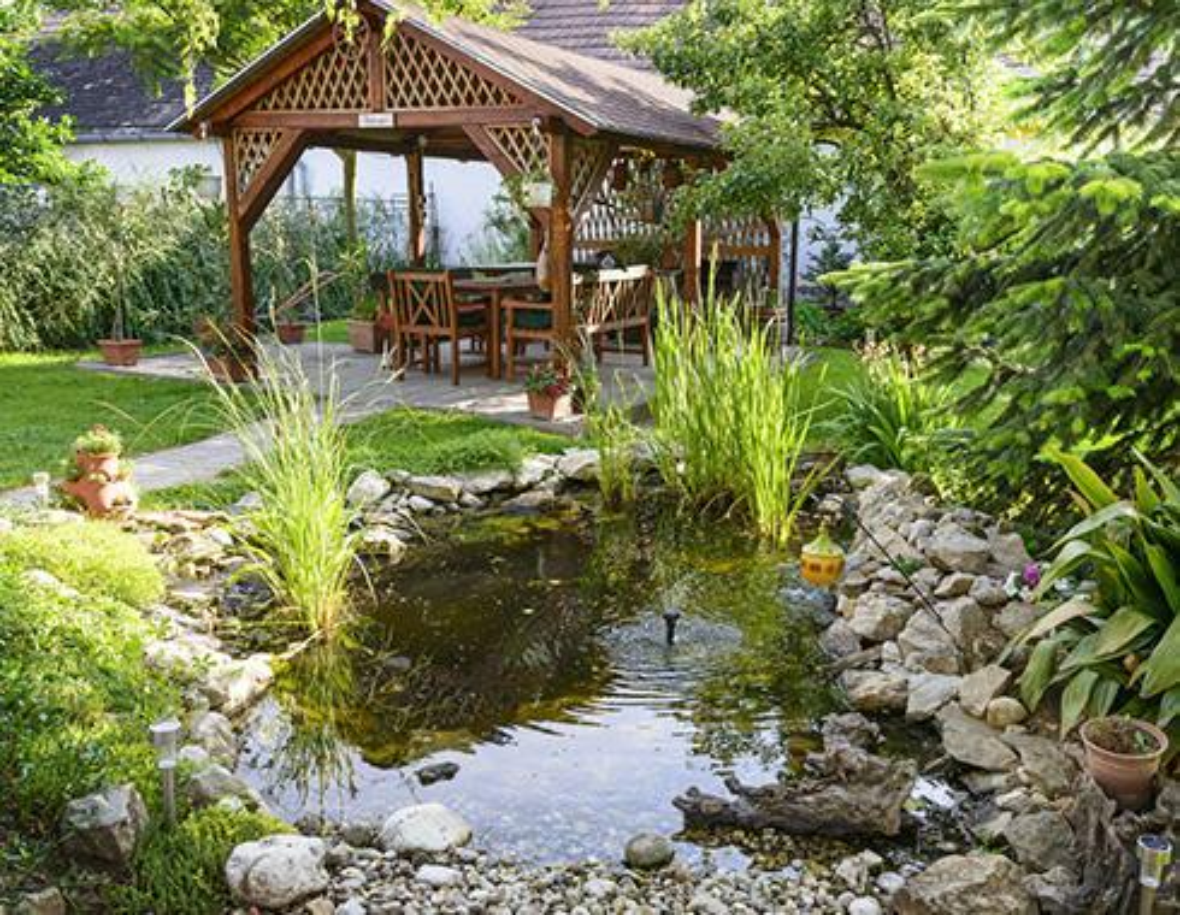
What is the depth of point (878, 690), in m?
3.945
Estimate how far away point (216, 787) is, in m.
3.097
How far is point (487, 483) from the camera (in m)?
6.715
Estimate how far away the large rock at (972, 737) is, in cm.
352.3
